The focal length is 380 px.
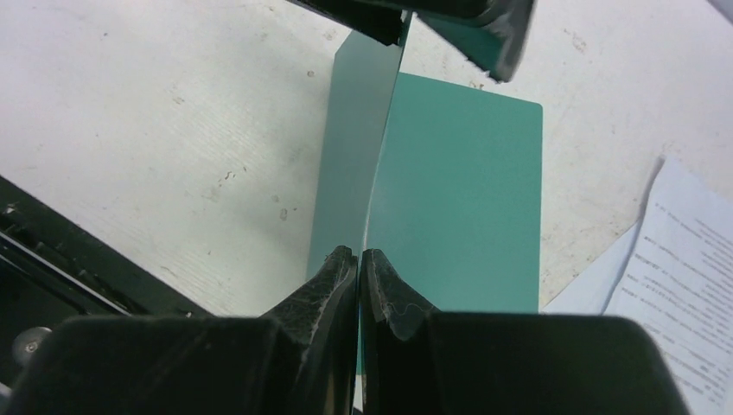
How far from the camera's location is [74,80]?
32.7 cm

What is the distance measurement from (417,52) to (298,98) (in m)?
0.142

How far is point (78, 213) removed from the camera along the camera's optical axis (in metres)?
0.316

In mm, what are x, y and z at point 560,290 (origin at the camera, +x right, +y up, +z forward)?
(220, -94, 416)

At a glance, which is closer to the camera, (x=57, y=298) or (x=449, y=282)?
(x=57, y=298)

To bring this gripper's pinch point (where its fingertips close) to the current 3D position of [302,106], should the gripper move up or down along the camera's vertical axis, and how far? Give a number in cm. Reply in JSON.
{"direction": "up", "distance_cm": 11.8}

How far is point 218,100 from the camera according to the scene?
13.94 inches

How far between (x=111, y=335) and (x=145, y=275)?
338mm

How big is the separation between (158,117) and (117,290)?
15.6 centimetres

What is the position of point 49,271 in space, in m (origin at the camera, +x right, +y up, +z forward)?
(-0.260, -0.054, 0.307)

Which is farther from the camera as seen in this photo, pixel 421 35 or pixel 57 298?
pixel 421 35

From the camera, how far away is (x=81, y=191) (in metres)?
0.319

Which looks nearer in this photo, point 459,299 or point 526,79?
point 459,299

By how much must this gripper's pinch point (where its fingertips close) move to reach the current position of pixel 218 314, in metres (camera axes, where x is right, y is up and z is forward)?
(-0.126, -0.077, 0.182)

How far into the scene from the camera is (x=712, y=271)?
1.547 feet

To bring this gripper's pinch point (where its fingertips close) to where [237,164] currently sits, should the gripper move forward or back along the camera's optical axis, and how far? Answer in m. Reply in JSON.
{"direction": "forward", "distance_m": 0.202}

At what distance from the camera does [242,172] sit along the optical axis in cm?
35.1

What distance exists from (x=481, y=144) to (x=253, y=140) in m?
0.242

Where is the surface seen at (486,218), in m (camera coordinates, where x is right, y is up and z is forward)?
(0.132, -0.012, 0.405)

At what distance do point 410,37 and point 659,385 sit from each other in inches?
16.84

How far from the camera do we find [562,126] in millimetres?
443

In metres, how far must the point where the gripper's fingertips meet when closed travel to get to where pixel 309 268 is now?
0.212

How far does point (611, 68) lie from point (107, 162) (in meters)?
0.577

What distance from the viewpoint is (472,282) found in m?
0.392

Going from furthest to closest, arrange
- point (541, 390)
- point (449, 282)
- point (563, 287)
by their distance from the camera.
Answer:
point (563, 287)
point (449, 282)
point (541, 390)

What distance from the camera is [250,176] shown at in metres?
0.352

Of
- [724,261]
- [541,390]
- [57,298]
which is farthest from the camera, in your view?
[724,261]
